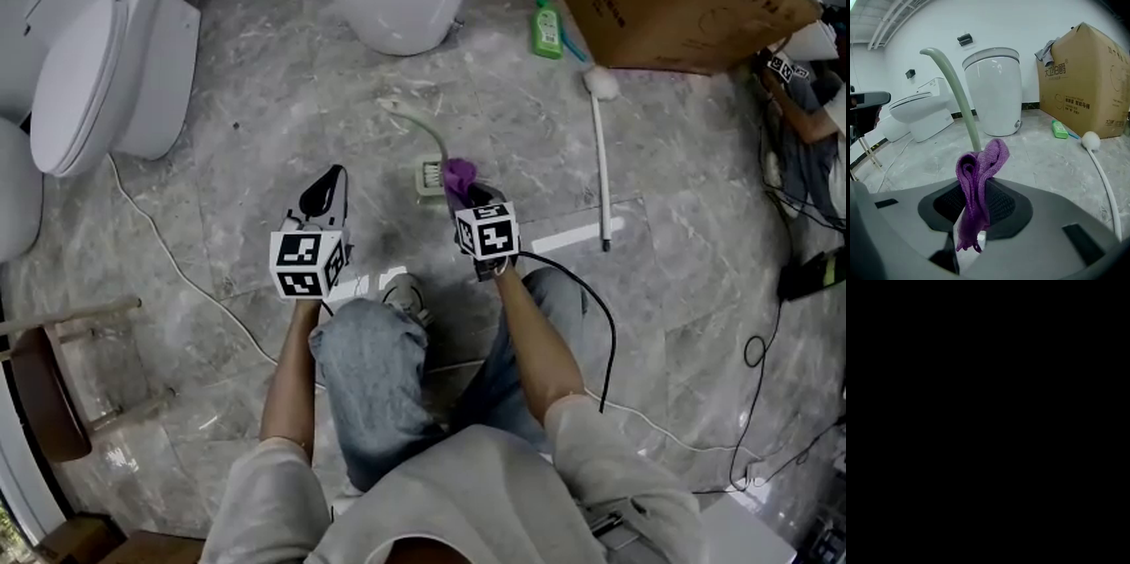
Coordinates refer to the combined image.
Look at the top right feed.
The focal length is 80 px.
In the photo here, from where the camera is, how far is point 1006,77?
0.327 metres

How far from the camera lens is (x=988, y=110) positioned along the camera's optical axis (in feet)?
1.471

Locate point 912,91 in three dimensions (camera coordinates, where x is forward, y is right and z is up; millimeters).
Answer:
(1007, -1414, 936)

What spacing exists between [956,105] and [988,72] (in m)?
0.986

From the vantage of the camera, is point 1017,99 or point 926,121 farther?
point 926,121

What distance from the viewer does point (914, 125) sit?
22.79 inches

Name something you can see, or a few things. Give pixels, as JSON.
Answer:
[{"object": "purple cloth", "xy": [978, 183]}]

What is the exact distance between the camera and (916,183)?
280 mm

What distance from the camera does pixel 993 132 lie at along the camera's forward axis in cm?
53.3

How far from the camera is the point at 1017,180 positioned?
0.277 meters

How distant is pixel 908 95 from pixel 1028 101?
6.988ft

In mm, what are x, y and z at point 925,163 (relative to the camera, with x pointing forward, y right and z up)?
(394, -382, -146)

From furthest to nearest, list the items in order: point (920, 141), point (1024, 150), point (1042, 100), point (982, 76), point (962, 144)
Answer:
point (1042, 100) > point (920, 141) > point (962, 144) > point (1024, 150) > point (982, 76)

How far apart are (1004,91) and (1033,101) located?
860 mm

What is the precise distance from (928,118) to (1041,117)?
1.145m

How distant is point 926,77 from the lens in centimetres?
89.8

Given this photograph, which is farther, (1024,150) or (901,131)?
(901,131)

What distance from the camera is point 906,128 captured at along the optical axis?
106.5 centimetres
